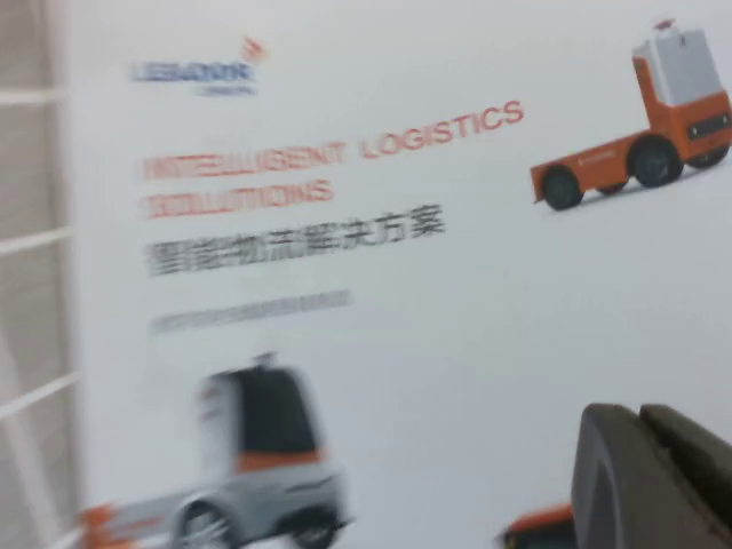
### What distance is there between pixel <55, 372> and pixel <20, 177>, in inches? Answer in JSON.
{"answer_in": 2.5}

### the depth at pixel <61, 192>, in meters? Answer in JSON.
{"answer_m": 0.234}

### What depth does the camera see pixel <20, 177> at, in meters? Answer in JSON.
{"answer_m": 0.221}

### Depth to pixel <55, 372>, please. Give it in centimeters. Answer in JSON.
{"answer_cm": 21.9}

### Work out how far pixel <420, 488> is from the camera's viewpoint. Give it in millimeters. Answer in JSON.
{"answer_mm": 247}

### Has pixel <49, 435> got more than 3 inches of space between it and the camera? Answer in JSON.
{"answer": true}

